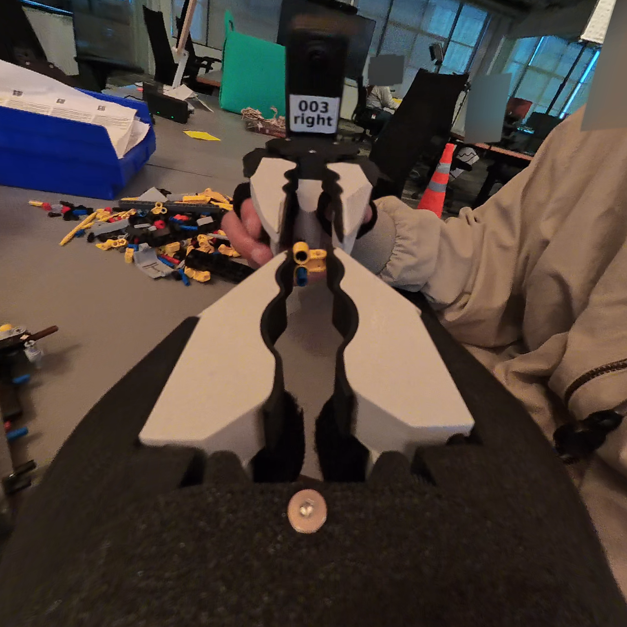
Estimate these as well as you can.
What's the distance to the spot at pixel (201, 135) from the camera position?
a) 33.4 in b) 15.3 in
a
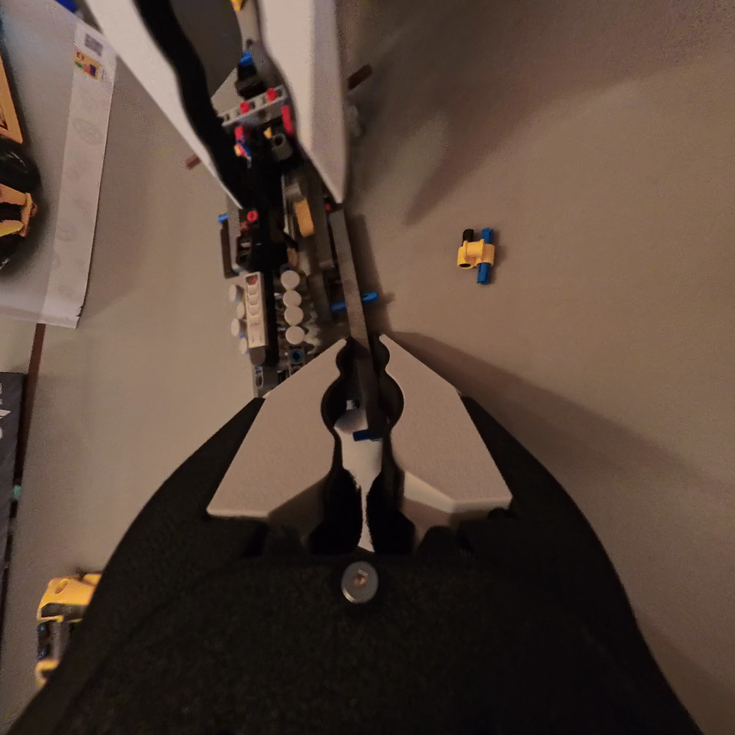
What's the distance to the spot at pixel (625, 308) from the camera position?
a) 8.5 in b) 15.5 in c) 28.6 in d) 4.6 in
d
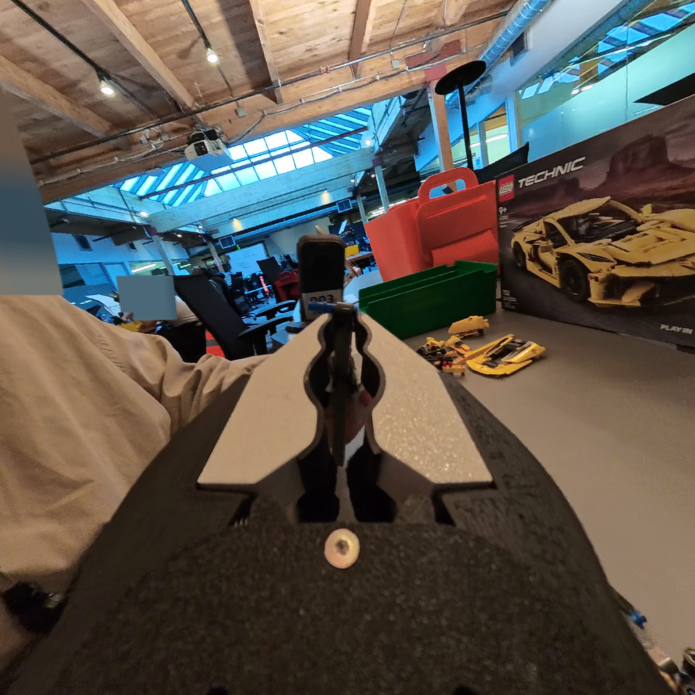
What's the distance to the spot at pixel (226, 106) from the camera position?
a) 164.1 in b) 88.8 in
a
